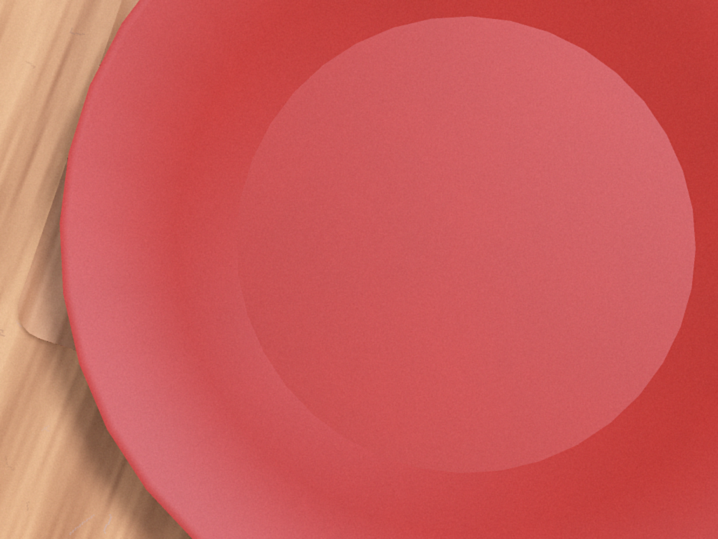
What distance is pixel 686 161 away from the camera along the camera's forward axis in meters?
0.881

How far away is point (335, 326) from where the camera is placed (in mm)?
876

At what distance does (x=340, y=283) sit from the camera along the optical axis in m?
0.877

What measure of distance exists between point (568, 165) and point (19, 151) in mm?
165

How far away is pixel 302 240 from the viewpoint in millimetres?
879

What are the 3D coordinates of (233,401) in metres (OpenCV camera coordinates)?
(-0.037, 0.039, 0.868)

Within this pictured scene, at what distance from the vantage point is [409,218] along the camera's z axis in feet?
2.886

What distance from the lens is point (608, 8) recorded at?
882 millimetres

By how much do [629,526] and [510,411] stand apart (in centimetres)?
4.9

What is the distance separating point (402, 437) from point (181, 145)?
108mm

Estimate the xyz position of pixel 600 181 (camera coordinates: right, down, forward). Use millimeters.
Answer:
(72, -26, 881)

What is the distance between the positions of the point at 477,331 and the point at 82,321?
0.117 metres

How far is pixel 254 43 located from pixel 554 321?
121mm

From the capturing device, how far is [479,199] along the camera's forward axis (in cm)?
88.0

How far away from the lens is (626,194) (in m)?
0.881

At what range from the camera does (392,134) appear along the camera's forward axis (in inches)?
34.74

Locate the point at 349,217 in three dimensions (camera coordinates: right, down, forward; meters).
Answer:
(-0.003, -0.016, 0.880)

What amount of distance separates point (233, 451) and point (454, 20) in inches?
5.73
